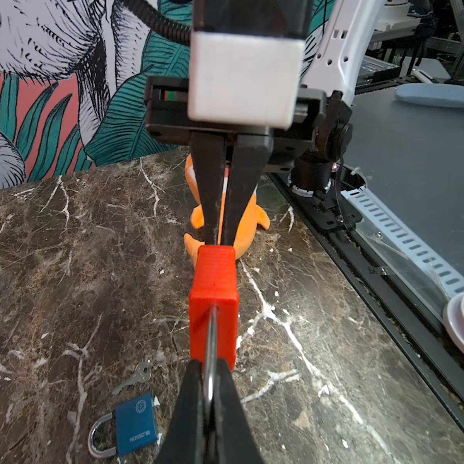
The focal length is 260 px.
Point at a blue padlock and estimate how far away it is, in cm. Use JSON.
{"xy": [134, 413], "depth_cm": 24.3}
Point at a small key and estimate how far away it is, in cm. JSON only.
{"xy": [142, 374], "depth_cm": 27.7}
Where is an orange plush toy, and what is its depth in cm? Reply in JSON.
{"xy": [255, 216], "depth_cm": 37.9}
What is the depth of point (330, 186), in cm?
44.0
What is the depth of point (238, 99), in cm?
7.3
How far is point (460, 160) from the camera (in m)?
0.474
